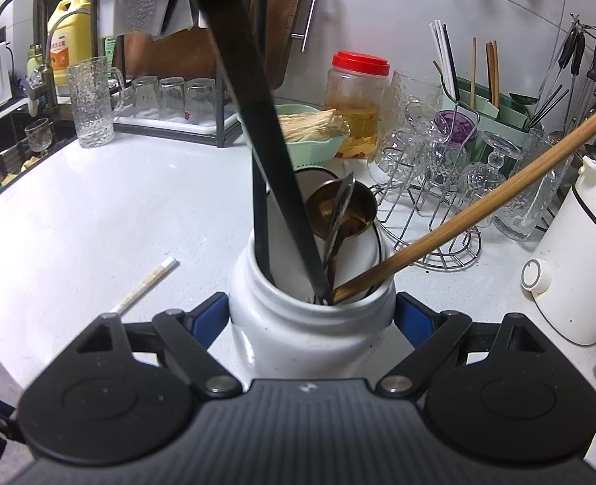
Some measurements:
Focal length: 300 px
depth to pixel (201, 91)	43 centimeters
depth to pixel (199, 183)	37 centimeters
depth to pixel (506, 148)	27 centimeters
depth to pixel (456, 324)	8 centimeters
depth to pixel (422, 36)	37 centimeters
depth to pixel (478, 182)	31 centimeters
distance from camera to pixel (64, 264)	24 centimeters
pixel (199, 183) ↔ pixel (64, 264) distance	20 centimeters
